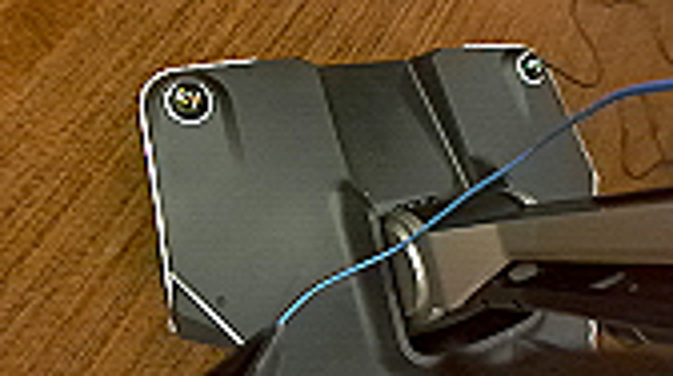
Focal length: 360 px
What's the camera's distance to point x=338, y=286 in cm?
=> About 39.7 centimetres.
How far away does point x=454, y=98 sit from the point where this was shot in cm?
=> About 55.0 centimetres.
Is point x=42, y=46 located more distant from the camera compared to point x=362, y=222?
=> Yes.
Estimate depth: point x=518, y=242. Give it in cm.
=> About 29.2 centimetres.
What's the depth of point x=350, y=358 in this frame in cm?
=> About 38.4 centimetres.
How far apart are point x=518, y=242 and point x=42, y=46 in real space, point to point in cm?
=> About 78.9 centimetres.
